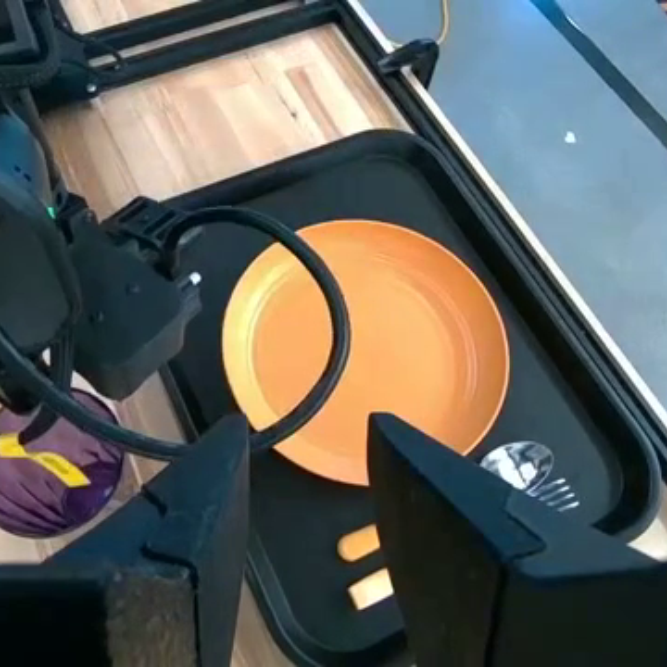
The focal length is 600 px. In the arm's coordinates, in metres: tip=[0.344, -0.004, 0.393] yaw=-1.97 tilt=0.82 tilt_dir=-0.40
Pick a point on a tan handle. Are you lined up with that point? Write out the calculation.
Tan handle: at (360, 543)
Where the gripper would land if it went straight down: (272, 584)
Gap right in the image ≈ 0.071 m
Gap up in the image ≈ 0.030 m
Image right, in the arm's axes = (cos(yaw), sin(yaw)) = (cos(-1.97), sin(-1.97)) = (-0.389, -0.921)
Image up, in the arm's axes = (-sin(yaw), cos(yaw)) = (0.921, -0.389)
Move = gap right * image right + gap up * image up = 0.071 * (-0.389, -0.921) + 0.030 * (0.921, -0.389) = (0.000, -0.077) m
Target = tip + move = (0.344, -0.004) + (0.000, -0.077) = (0.344, -0.081) m
Length of the move = sqrt(0.000^2 + (-0.077)^2) = 0.077 m
Lined up (within 0.02 m)? 0.077 >= 0.02, so no
